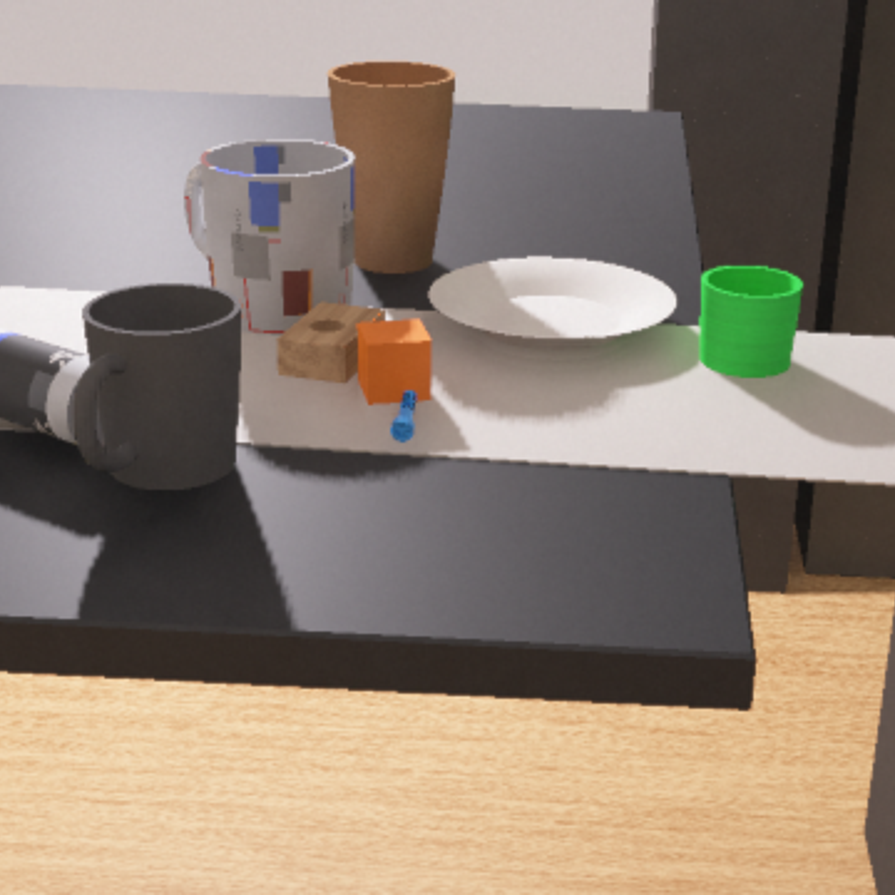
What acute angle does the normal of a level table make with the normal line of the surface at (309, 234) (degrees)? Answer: 89
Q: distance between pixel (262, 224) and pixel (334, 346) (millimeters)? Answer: 100
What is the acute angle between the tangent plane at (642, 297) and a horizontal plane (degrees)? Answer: 25
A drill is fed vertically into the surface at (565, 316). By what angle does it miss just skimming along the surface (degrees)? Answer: 90
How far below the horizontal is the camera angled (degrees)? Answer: 24
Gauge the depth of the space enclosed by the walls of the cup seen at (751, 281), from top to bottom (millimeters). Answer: 47
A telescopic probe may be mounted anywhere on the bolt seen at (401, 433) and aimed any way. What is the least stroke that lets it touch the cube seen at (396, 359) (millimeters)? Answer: 6
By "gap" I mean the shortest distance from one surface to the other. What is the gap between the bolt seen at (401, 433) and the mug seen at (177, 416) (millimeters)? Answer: 81
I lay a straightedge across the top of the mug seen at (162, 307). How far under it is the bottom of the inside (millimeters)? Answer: 82
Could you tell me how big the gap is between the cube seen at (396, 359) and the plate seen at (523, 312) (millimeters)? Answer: 46
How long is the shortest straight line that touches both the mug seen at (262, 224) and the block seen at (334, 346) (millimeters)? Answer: 7
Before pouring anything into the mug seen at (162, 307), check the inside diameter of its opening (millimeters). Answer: 70
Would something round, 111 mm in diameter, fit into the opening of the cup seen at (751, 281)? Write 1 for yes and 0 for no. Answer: 0
